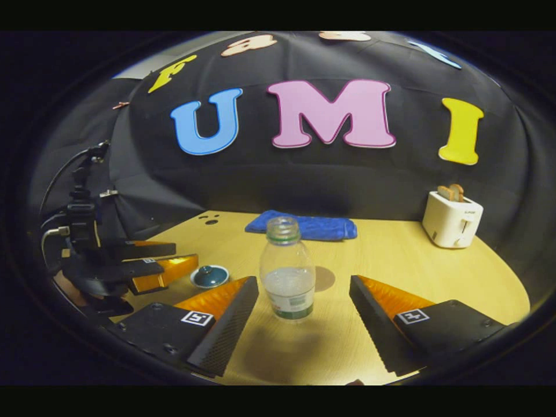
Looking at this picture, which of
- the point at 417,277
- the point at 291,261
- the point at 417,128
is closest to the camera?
the point at 291,261

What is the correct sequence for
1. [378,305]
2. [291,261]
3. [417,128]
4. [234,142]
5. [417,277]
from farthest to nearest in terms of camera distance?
[234,142] > [417,128] > [417,277] > [291,261] > [378,305]

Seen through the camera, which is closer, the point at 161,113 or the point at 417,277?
the point at 417,277

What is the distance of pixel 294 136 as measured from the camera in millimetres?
526

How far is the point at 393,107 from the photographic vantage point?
40.0 cm

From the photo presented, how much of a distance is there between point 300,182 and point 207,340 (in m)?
0.57

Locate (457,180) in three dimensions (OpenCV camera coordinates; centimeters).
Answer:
(57.4, -12.6, 40.8)

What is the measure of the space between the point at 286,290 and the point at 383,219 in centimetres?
51.1

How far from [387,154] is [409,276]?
0.38m

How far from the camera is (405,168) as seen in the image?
0.47 m

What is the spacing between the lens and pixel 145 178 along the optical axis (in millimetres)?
708

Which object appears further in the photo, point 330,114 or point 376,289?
point 330,114

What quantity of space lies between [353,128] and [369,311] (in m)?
0.53

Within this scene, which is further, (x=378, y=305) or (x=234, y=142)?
(x=234, y=142)

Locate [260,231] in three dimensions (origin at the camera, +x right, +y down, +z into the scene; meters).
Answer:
(-0.052, 0.077, 0.572)

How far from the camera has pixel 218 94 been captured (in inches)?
20.45

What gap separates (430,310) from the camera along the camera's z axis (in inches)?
2.36

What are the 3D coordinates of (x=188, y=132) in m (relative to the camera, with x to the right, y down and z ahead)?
(-0.345, -0.333, 0.621)

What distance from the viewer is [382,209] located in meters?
0.55

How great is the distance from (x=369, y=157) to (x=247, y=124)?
1.278ft

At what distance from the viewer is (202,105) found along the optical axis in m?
0.55

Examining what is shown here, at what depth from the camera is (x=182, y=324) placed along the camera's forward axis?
0.07 m

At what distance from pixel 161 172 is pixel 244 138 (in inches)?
18.19
